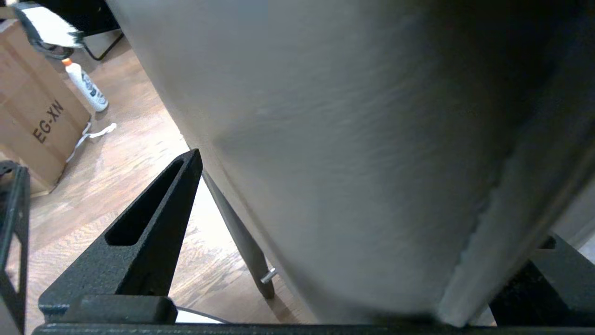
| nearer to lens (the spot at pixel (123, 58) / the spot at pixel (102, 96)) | spot at pixel (102, 96) |
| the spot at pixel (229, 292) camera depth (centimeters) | 75 |
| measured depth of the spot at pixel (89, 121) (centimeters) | 137 |
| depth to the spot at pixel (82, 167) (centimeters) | 116 |
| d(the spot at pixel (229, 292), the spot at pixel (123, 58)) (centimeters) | 170 |
